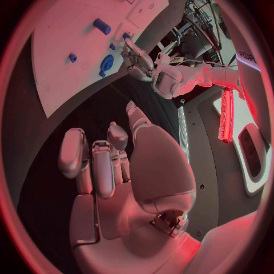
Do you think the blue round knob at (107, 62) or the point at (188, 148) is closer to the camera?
the blue round knob at (107, 62)
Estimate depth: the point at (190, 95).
2.29 m
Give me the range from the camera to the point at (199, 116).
1.67 m
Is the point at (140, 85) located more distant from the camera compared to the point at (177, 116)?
nope
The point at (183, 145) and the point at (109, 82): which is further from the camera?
the point at (183, 145)
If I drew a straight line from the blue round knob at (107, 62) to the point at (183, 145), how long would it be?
1.93 m
